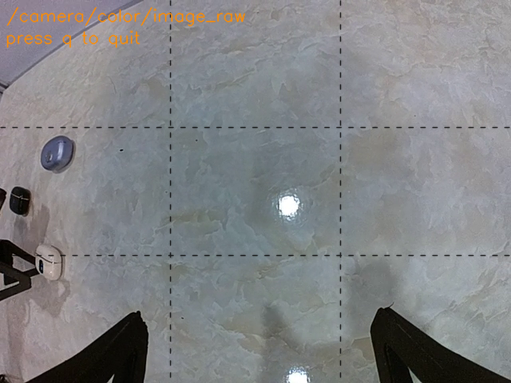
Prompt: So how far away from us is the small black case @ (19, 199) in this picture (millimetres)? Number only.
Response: 323

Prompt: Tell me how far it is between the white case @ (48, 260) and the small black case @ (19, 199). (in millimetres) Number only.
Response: 136

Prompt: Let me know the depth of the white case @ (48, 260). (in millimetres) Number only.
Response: 285

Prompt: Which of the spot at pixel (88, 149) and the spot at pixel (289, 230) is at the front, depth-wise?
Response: spot at pixel (289, 230)

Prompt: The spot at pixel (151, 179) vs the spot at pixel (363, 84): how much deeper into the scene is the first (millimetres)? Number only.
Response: 38

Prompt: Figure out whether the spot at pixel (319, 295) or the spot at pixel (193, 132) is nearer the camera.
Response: spot at pixel (319, 295)

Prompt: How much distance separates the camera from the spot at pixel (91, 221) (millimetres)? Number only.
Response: 295

